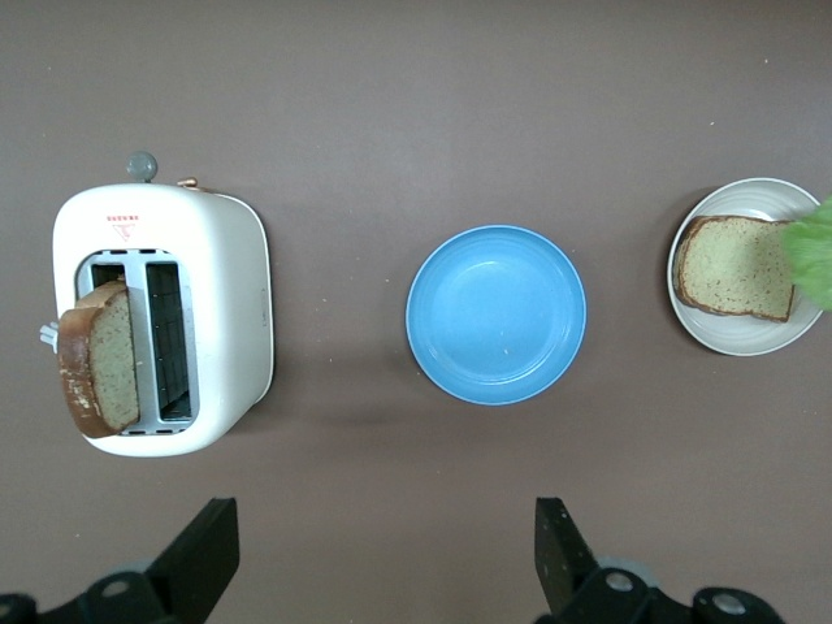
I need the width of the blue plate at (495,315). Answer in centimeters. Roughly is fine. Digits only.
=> 20
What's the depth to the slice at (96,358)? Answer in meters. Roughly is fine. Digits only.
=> 0.35
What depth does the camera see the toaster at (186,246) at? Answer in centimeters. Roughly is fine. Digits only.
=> 39
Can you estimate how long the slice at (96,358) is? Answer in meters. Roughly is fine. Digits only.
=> 0.10
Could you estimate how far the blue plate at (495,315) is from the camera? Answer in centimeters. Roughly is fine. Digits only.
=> 57
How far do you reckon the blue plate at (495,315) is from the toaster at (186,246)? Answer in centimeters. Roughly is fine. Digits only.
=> 32
